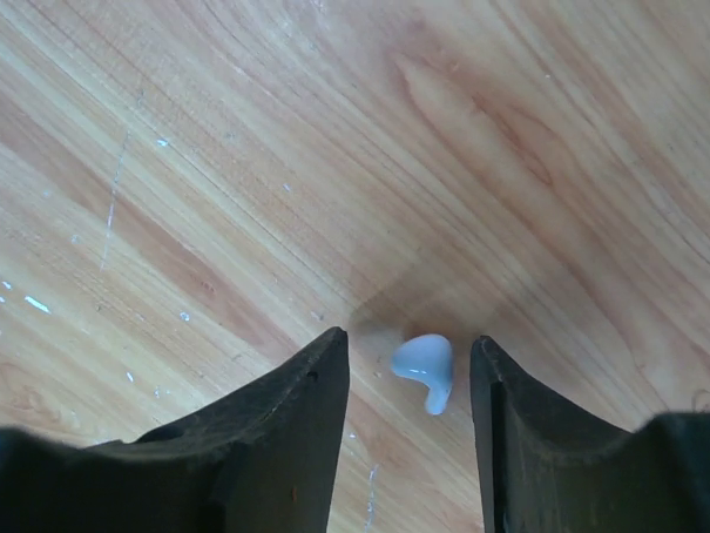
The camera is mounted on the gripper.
The white stemmed earbud at pixel (424,357) sits 0.3 inches from the gripper's fingertips.
